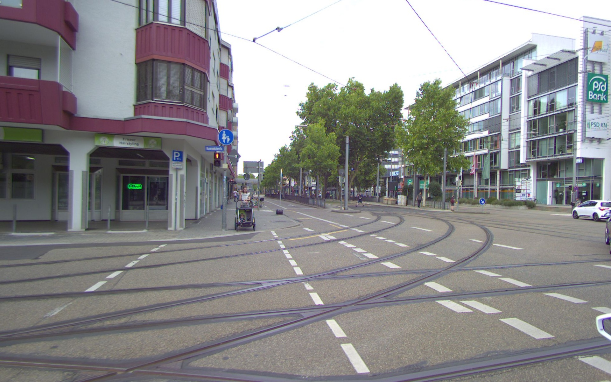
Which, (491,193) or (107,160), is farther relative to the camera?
(491,193)

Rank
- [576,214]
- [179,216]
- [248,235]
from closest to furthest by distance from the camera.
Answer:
[248,235], [179,216], [576,214]

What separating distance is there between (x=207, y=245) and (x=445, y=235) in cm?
837

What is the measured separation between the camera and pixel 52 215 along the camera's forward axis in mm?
13973

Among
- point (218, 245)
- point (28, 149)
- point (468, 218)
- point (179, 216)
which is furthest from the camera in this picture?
point (468, 218)

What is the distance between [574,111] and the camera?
141 feet

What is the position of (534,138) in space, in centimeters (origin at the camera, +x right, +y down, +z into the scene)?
(3711, -857, 5139)

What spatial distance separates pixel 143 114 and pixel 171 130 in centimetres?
99

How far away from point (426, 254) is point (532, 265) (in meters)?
2.15

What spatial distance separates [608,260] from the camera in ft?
24.6

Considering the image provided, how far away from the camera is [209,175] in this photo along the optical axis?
2381 centimetres

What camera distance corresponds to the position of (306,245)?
351 inches

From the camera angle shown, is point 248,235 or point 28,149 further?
point 28,149

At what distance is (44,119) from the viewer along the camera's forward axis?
9.76 meters

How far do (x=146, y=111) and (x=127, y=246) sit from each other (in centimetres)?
520

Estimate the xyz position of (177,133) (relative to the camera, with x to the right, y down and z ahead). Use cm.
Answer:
(-479, -210, 1148)

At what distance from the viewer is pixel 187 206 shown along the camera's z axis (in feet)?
52.7

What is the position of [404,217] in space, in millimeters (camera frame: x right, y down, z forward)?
(5801, 1417, 18729)

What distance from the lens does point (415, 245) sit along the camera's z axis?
9336 mm

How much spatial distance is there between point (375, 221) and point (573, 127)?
43.6 m

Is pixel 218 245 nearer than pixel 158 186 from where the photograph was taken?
Yes

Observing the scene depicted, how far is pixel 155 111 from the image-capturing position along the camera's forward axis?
11.2 m

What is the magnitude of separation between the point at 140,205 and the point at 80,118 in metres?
5.47
